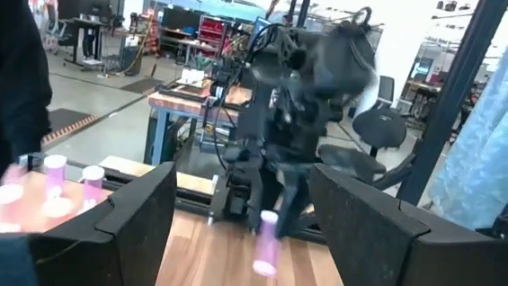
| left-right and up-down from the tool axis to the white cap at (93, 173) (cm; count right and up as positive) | (-19, -14) |
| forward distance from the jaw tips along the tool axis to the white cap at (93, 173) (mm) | 256 |
